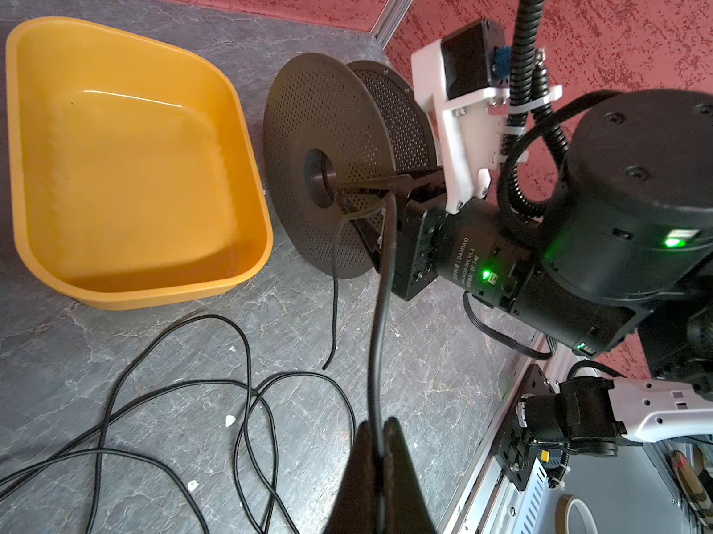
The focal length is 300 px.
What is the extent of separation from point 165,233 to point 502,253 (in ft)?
1.01

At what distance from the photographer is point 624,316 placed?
0.14m

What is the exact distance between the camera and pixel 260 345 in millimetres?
320

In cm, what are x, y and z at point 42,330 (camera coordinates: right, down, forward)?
(-23.6, 4.5, 24.6)

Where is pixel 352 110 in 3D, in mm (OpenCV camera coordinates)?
(-2, -120, 245)

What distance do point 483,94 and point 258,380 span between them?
0.29 meters

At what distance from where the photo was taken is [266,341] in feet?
1.07

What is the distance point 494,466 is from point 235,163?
0.50 meters

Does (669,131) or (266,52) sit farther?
(266,52)

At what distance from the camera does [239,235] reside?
343 millimetres

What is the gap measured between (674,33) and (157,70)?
2.311 feet

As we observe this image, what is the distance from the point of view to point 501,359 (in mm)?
505

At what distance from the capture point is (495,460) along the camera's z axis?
41.6 cm

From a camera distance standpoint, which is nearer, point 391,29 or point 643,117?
point 643,117

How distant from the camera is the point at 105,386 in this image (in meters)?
0.25

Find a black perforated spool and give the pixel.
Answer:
[324,153]

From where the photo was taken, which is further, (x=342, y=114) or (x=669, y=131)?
(x=342, y=114)

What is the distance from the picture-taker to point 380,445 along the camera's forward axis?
79mm
